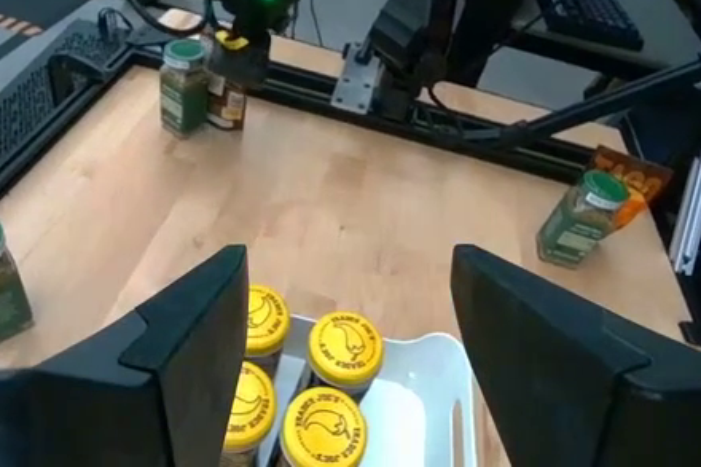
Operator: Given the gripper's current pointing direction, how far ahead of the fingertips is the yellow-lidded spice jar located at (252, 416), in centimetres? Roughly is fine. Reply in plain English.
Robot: In the gripper's forward direction, the gap from the tips to the yellow-lidded spice jar located at (252, 416) measures 13 centimetres.
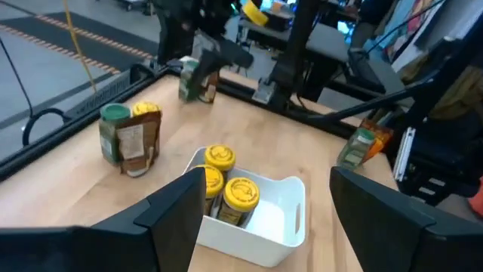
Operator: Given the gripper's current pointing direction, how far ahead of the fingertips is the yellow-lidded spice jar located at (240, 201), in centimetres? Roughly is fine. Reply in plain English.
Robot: In the gripper's forward direction, the gap from the tips to the yellow-lidded spice jar located at (240, 201) measures 17 centimetres.
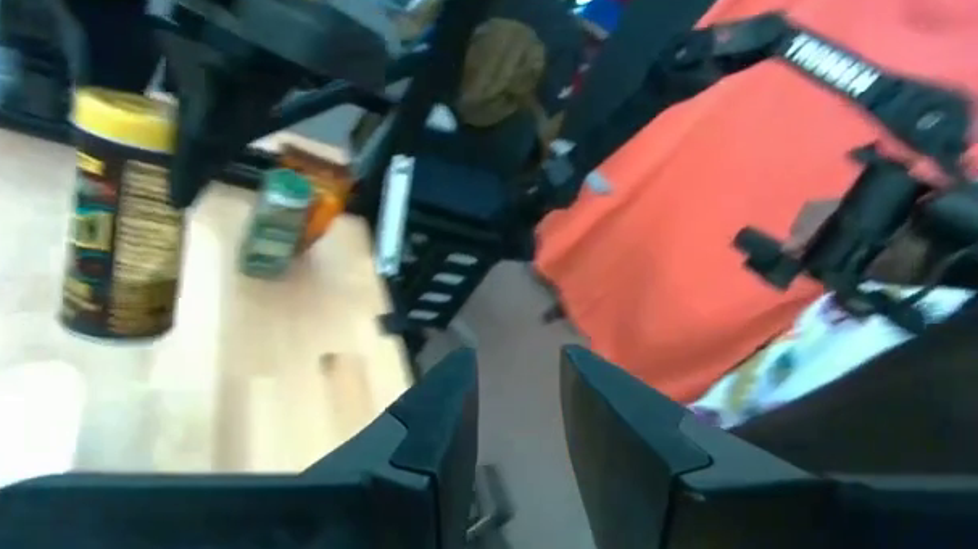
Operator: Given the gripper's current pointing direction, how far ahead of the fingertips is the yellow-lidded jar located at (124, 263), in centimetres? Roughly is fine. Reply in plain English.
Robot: In the gripper's forward direction, the gap from the tips to the yellow-lidded jar located at (124, 263) measures 12 centimetres.
